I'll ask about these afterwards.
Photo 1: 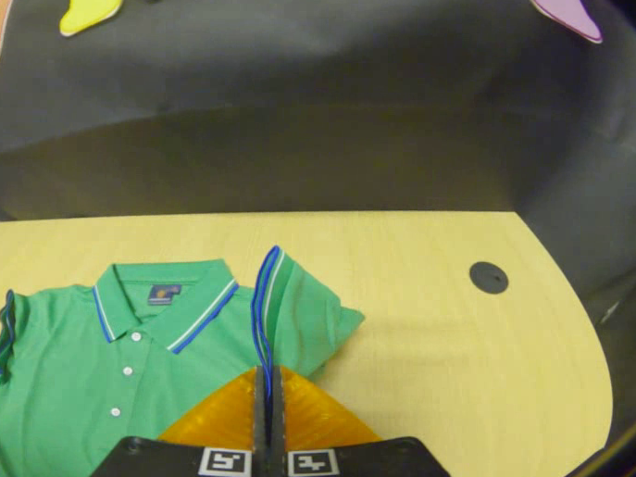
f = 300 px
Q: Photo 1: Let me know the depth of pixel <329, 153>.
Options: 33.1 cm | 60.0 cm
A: 33.1 cm
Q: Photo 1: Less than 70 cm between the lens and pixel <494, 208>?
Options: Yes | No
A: Yes
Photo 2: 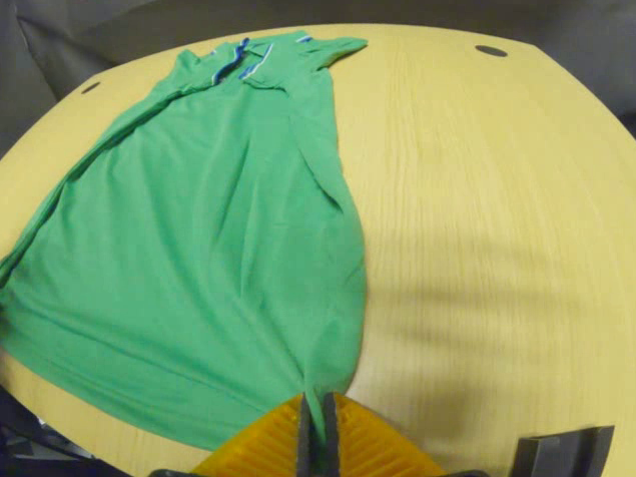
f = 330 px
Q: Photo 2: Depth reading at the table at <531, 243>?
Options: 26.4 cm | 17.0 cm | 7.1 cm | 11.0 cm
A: 17.0 cm
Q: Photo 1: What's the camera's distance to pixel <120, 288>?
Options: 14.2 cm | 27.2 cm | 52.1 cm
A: 27.2 cm
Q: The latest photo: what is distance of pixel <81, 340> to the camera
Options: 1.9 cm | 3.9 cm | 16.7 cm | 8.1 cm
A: 16.7 cm
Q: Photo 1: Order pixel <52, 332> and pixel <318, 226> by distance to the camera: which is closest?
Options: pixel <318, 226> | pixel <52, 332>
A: pixel <52, 332>
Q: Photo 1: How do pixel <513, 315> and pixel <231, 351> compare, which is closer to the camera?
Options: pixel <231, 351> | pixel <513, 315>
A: pixel <231, 351>
